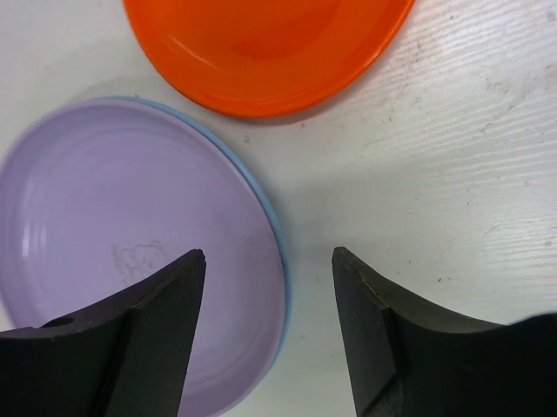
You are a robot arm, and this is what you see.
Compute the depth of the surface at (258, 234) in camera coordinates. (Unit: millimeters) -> Around 173 mm.
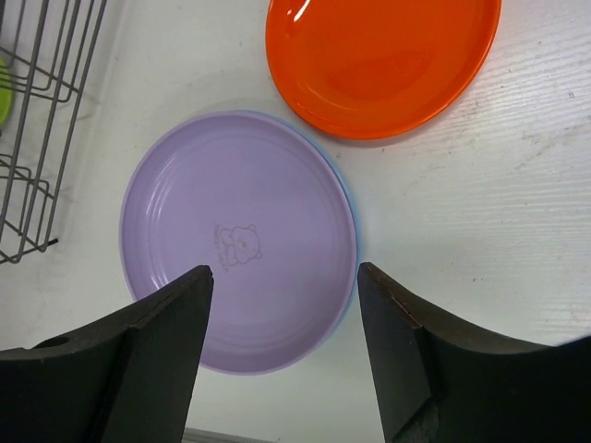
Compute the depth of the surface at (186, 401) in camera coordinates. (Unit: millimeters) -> Around 114 mm.
